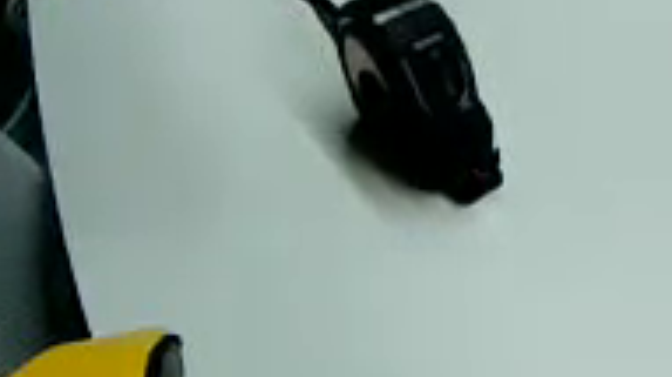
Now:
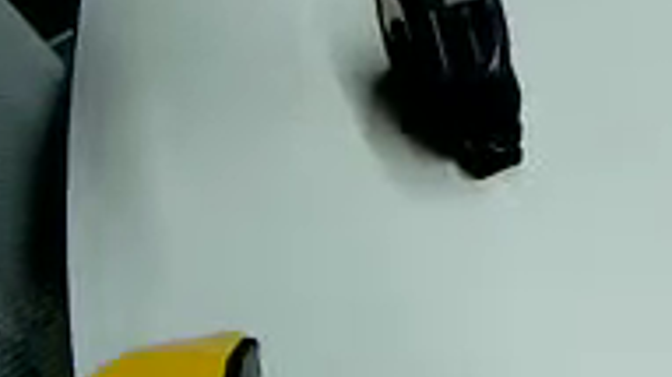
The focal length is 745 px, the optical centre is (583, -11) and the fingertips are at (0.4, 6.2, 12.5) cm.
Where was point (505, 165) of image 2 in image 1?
[487, 189]
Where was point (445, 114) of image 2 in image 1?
[425, 152]
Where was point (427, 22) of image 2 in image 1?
[400, 70]
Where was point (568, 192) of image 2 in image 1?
[549, 209]
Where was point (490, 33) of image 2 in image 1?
[458, 71]
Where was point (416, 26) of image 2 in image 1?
[389, 74]
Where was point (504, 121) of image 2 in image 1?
[481, 149]
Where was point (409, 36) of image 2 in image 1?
[383, 85]
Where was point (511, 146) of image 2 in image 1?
[492, 171]
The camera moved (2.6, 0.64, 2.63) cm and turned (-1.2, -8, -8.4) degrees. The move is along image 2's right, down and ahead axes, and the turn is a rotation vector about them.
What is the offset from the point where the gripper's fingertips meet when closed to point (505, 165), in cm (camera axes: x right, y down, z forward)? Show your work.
Same point in image 1: (487, 189)
Lens distortion: small
Without the rotation = (487, 189) rotated by (1.2, 8, 8.4) degrees = (565, 162)
Disparity in x = 565 − 505 = 60 px
Pixels from centre = 565 − 583 = -18 px
Depth = (focal length × move right − pixels from centre × move ahead) / disparity = (745 × 2.6 − (-18) × 2.63) / 60 = (1937 − (-47.34)) / 60 = 1984.34 / 60 = 33.1 cm
Right of the camera ≈ -3.6 cm
Down from the camera ≈ 8.0 cm
From the fingertips = (right, down, depth) − fingertips = (-3.6, 8.0, 33.1) − (0.4, 6.2, 12.5) = (-4.0, 1.8, 20.6) cm
Is that point where the fingertips would close? no
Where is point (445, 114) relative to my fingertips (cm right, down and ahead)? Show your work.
Same point in image 1: (425, 152)
Lens distortion: small
Without the rotation = (425, 152) rotated by (1.2, 8, 8.4) degrees = (511, 116)
Disparity in x = 511 − 445 = 66 px
Pixels from centre = 511 − 583 = -72 px
Depth = (focal length × move right − pixels from centre × move ahead) / disparity = (745 × 2.6 − (-72) × 2.63) / 66 = (1937 − (-189.36)) / 66 = 2126.36 / 66 = 32.2 cm
Right of the camera = (x − centre x) × depth / focal length = (445 − 583) × 32.2 / 745 = -6.0 cm
Down from the camera = (y − centre y) × depth / focal length = (114 − (-11)) × 32.2 / 745 = 5.4 cm
From the fingertips = (right, down, depth) − fingertips = (-6.0, 5.4, 32.2) − (0.4, 6.2, 12.5) = (-6.4, -0.8, 19.7) cm
Is that point where the fingertips would close? no
